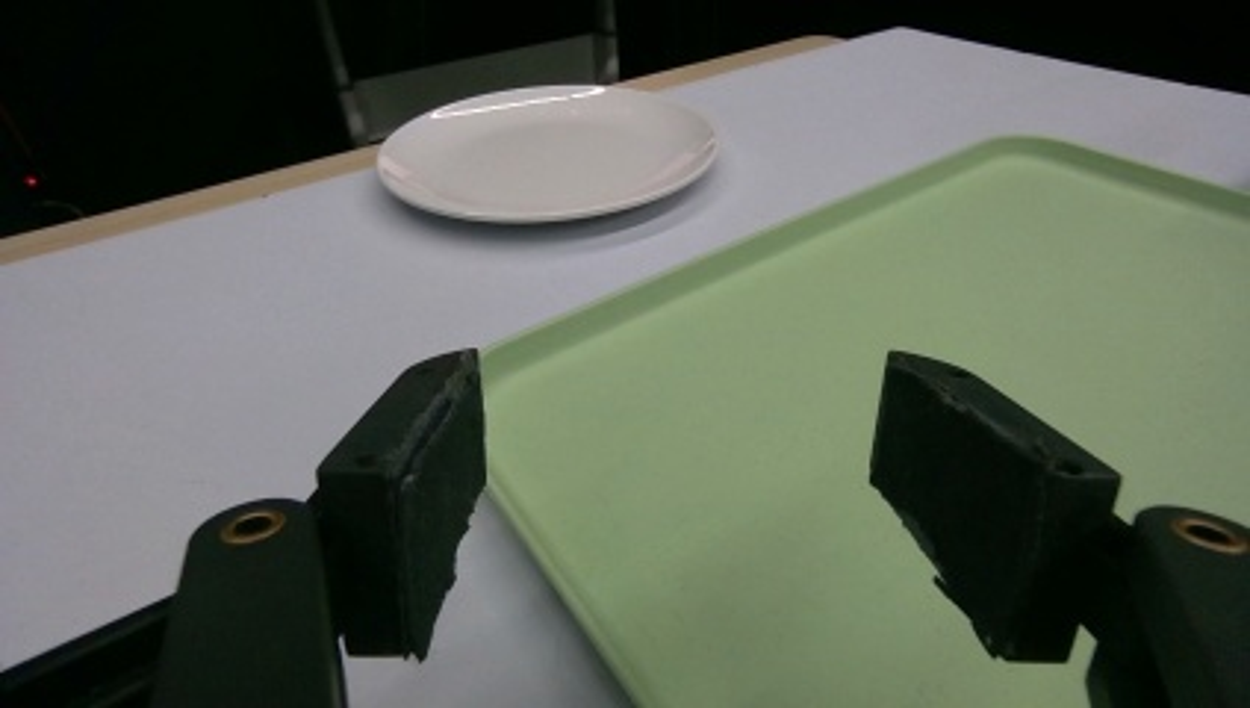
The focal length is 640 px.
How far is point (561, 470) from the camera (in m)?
0.211
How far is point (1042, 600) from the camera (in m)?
0.072
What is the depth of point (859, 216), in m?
0.328
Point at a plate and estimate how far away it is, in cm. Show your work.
Pixel: (549, 146)
Opposite edges: (378, 154), (714, 154)
Span in pixels = 714 - 378 = 336 px
Actual span ≈ 20.6 cm
Distance from the camera = focal length · actual span / span in pixels = 640 · 20.6 / 336 = 39.2 cm
